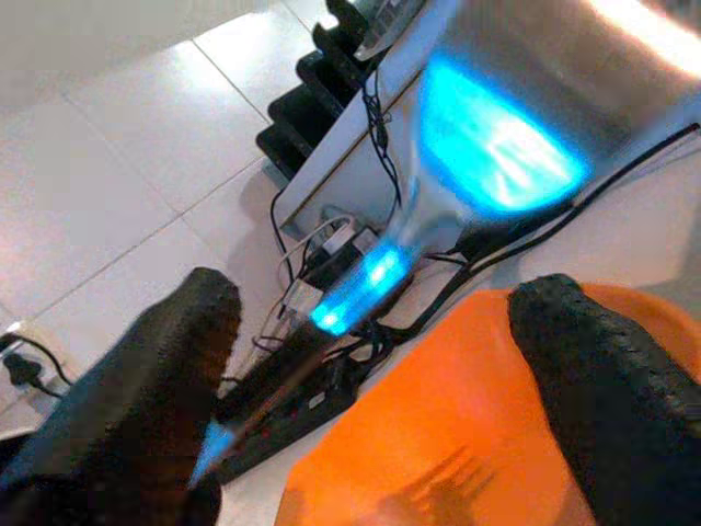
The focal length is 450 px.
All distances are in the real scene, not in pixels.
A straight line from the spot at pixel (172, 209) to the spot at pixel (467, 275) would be 54.1 cm long.
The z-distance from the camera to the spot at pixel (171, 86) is 85.2 cm.
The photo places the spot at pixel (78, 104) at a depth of 75.8 cm.
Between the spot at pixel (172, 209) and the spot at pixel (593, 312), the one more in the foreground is the spot at pixel (593, 312).
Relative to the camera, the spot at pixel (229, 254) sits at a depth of 78.8 cm.
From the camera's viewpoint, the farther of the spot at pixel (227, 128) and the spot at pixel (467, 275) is the spot at pixel (227, 128).
